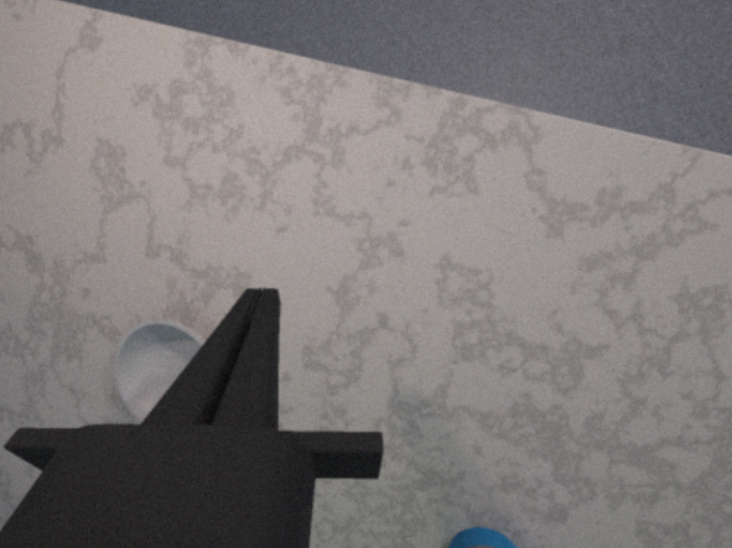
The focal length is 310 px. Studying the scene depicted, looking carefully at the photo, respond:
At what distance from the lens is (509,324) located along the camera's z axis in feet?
0.743

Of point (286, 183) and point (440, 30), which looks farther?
point (440, 30)

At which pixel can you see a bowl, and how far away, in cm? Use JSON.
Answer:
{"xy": [152, 363], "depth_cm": 28.0}

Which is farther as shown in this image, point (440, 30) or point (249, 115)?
point (440, 30)

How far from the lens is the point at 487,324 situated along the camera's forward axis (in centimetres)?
22.9

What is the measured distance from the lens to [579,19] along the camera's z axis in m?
0.922

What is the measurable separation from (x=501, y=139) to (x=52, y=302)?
438 millimetres

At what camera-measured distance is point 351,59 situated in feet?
3.443

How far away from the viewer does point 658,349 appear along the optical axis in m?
0.212

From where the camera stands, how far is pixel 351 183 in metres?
0.234

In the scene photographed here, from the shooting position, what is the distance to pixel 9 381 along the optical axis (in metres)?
0.328

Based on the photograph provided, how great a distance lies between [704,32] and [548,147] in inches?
47.86

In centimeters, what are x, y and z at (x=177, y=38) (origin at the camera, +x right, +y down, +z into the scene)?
(-15.4, -19.3, 24.3)

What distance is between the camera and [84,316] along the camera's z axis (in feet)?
0.976

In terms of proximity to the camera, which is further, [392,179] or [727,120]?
[727,120]

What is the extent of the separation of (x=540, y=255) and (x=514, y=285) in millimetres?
27

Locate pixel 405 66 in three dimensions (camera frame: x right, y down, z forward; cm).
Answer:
(13.4, -69.9, 102.2)

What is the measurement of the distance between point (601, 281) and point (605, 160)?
0.080m
